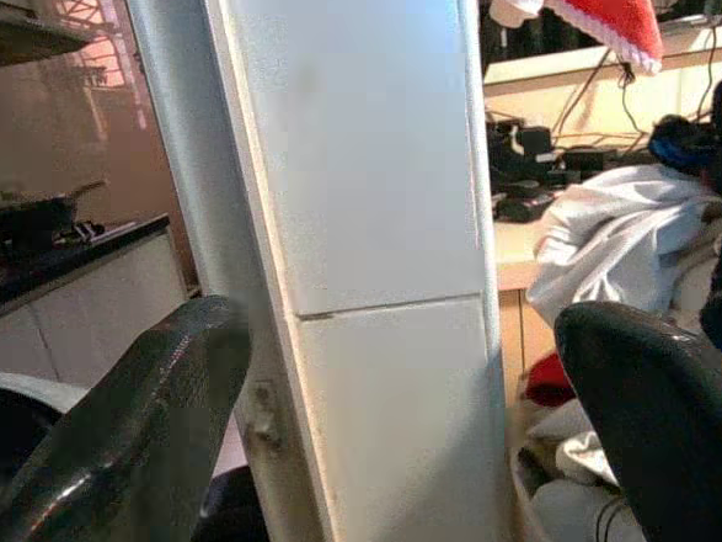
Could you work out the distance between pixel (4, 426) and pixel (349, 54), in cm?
about 26.0 centimeters
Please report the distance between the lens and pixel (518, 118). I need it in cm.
about 91.0 centimeters
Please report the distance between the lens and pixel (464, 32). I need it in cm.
about 28.3 centimeters
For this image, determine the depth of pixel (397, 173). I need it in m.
about 0.305 meters
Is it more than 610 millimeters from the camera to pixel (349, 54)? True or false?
false
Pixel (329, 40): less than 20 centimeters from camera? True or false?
false
